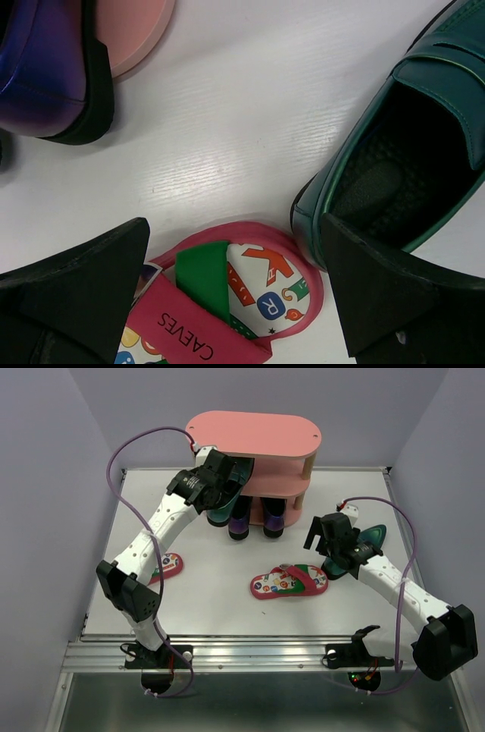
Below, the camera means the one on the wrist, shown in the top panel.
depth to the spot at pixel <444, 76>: 7 inches
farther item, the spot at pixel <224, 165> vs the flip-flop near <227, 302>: the spot at pixel <224, 165>
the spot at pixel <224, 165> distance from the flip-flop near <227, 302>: 5 inches
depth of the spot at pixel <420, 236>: 7 inches
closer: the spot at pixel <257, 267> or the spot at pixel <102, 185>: the spot at pixel <257, 267>
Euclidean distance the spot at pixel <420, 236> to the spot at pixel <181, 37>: 10 inches
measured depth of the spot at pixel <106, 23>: 11 inches
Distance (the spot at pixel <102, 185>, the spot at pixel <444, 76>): 12 inches
